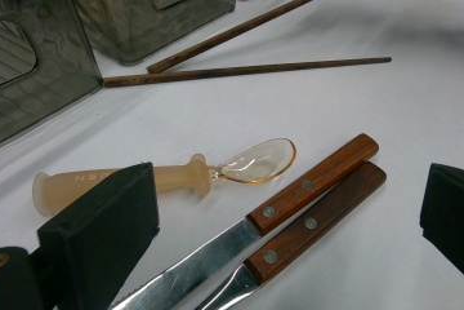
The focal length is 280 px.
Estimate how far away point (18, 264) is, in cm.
4.6
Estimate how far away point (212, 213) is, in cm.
14.8
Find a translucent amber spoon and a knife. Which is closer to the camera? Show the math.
Translucent amber spoon: at (261, 163), depth: about 17.3 cm
Knife: at (285, 247), depth: about 13.1 cm
Comparison: 13.1 < 17.3
Closer: knife
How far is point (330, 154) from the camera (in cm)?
17.2
